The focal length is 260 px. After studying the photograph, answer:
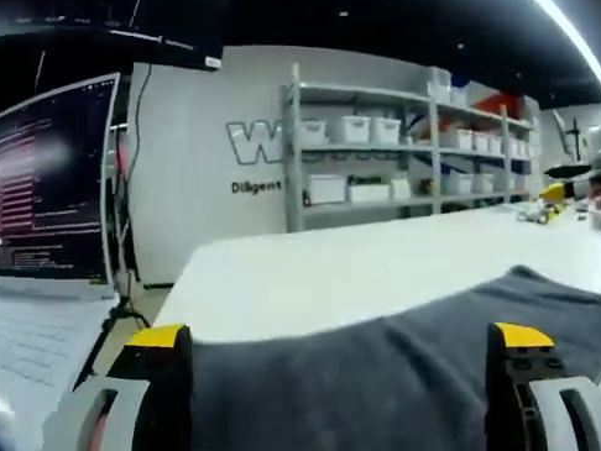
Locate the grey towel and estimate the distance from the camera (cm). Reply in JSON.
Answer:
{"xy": [406, 356], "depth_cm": 29.4}

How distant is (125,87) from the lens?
2.199m

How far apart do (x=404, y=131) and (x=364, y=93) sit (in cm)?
102.5

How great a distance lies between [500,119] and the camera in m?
2.649

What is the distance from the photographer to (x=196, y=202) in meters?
2.443

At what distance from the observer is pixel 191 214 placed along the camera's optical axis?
7.966 feet

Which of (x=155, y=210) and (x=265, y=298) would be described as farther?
(x=155, y=210)

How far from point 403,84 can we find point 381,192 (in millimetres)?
1606

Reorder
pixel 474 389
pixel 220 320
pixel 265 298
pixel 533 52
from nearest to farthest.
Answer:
pixel 474 389 → pixel 220 320 → pixel 265 298 → pixel 533 52

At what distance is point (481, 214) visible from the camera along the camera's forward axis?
121.5 centimetres

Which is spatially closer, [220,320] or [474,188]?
[220,320]

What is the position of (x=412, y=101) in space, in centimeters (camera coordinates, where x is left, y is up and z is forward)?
(-117.1, 133.1, 242.5)

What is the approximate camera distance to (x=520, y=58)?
219.2 centimetres

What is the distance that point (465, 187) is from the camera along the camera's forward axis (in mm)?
2804

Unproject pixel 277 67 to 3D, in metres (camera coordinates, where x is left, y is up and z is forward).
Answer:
(0.303, 1.729, 2.537)

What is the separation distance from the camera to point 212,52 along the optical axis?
1.086 feet

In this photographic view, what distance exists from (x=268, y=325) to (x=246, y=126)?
98.30 inches

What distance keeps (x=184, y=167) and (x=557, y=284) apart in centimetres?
267.6
